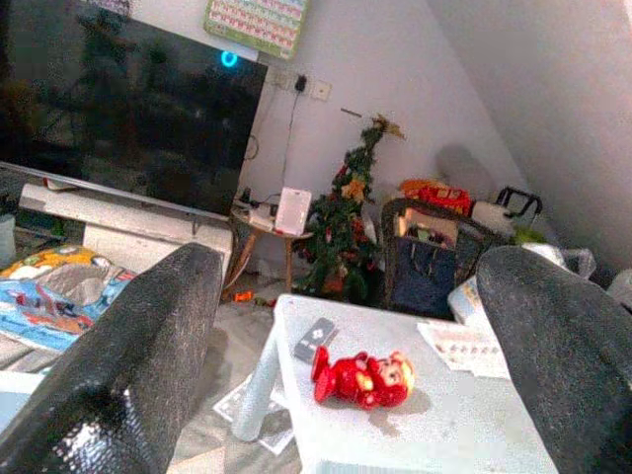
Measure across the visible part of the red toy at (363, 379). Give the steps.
True size ≈ 17.0 cm
Endpoints: (312, 375), (413, 383)
Apparent size = √((413 − 312)² + (383 − 375)²) = 101 px
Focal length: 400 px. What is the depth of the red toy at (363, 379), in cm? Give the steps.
Distance = focal length × true size ÷ apparent size = 400 × 17.0 ÷ 101 = 67.3 cm
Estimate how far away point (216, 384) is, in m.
1.24
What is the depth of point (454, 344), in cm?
100.6
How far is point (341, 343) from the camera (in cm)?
85.0
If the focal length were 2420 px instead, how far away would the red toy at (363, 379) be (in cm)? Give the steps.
Distance = focal length × true size ÷ apparent size = 2420 × 17.0 ÷ 101 = 407.3 cm
